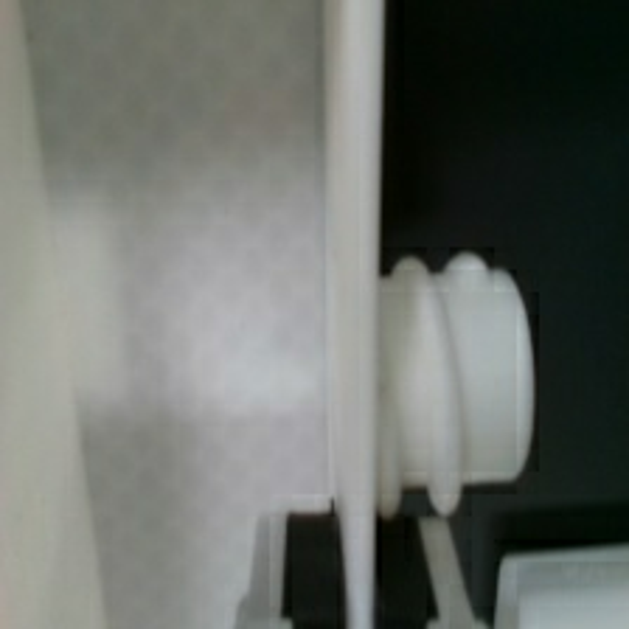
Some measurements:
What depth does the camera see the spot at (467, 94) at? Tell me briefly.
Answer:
Roughly 3.8 in.
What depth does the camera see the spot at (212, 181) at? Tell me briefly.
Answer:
Roughly 4.0 in.
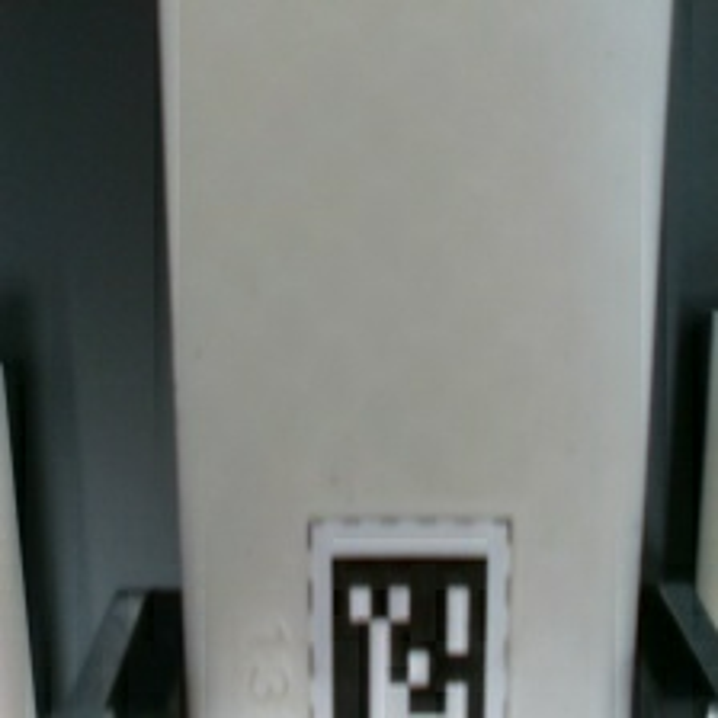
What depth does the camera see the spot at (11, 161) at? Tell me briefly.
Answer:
Roughly 9.3 in.
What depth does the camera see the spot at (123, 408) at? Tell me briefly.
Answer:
Roughly 10.0 in.
